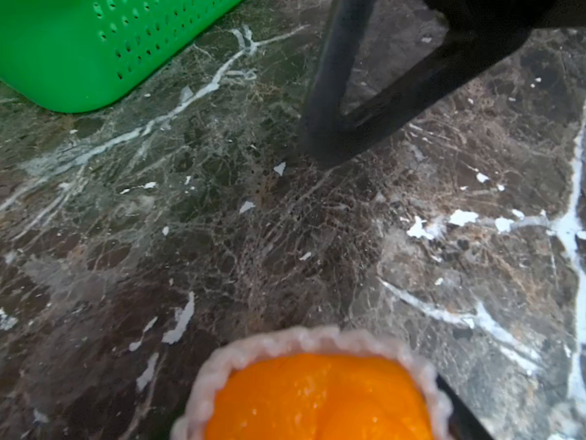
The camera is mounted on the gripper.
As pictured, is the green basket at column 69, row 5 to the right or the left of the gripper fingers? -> Left
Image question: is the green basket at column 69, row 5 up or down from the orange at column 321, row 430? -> Up
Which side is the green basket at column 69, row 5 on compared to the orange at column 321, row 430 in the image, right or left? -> Left
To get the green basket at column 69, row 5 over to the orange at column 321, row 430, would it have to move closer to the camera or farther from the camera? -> Closer
